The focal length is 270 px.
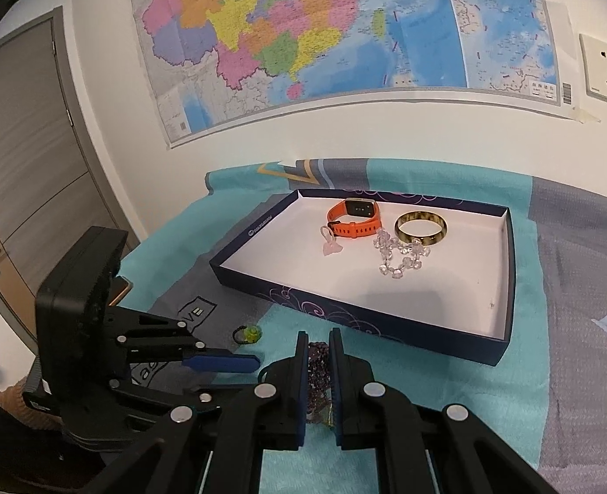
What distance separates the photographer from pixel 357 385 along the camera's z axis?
0.079m

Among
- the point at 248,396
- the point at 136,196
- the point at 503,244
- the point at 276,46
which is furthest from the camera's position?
the point at 136,196

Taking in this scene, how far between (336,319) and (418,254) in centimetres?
11.5

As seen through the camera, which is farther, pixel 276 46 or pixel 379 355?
pixel 276 46

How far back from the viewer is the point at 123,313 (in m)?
0.179

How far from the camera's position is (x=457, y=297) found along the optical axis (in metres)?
0.202

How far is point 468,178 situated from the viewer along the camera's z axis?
12.42 inches

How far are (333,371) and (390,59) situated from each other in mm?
391

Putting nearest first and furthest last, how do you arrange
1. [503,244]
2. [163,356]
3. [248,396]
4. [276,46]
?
[248,396] < [163,356] < [503,244] < [276,46]

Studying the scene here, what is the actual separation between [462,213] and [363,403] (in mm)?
281

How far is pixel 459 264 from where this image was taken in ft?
0.762

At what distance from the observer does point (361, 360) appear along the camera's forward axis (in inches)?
3.67

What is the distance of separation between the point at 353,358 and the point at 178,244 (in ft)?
1.384

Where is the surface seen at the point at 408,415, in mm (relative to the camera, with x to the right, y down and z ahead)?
(29, 47, 61)

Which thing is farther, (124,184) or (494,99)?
(124,184)

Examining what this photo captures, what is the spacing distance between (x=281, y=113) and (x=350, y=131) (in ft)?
0.459

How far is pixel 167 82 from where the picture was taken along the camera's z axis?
56.5cm

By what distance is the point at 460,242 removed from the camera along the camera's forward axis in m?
0.257

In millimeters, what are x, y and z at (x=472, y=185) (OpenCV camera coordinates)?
(233, -91, 315)

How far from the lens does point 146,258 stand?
1.429ft

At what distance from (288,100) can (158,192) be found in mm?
765

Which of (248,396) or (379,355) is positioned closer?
(248,396)

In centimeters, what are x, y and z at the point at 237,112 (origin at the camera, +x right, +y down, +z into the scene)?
(-14.3, -28.9, 51.1)
